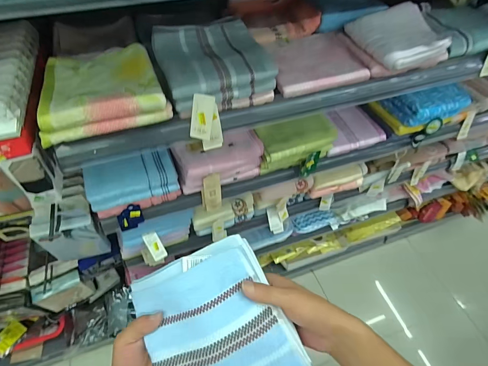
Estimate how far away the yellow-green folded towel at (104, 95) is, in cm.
47.4
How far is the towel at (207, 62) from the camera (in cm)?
51.4
